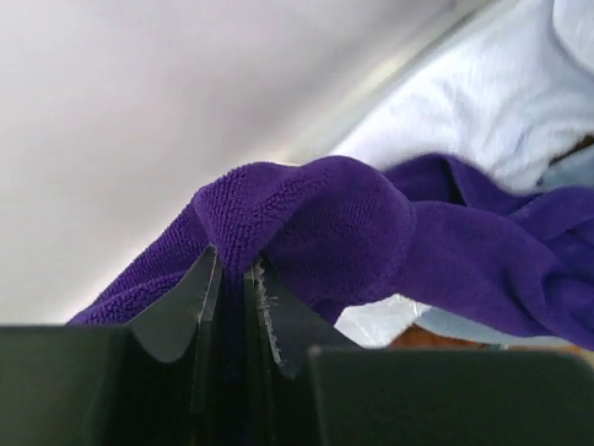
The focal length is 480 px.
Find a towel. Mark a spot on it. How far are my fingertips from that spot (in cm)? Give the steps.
Where the fingertips would meet: at (233, 261), depth ≈ 14.9 cm
Towel: at (541, 80), depth ≈ 29.6 cm
Forward = object depth - fingertip depth = 29.6 - 14.9 = 14.7 cm
Right of the fingertips ≈ 18.9 cm
Down from the fingertips ≈ -9.4 cm
Total distance = √(forward² + right² + down²) = √(14.7² + 18.9² + (-9.4)²) = 25.7 cm
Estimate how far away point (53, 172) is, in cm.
34.7
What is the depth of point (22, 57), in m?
0.262
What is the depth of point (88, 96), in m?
0.306
